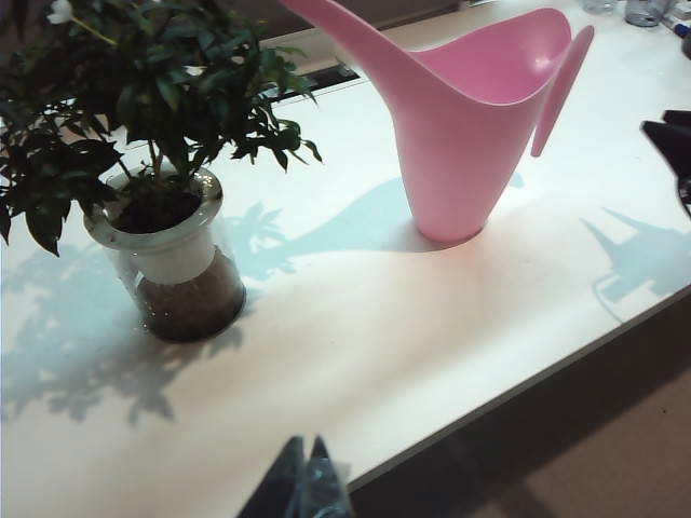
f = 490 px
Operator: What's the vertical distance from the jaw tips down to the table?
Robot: 12.1 inches
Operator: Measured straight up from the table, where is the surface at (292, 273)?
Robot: 0.0 inches
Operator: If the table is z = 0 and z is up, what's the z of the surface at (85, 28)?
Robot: 10.8 inches
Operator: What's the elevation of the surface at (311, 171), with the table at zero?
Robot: 0.0 inches
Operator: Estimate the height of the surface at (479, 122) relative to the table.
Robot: 7.0 inches
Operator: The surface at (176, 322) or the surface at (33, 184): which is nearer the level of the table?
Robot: the surface at (176, 322)
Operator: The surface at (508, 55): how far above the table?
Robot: 7.3 inches
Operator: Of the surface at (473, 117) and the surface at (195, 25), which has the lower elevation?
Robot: the surface at (473, 117)
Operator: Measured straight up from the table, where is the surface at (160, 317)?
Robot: 1.3 inches
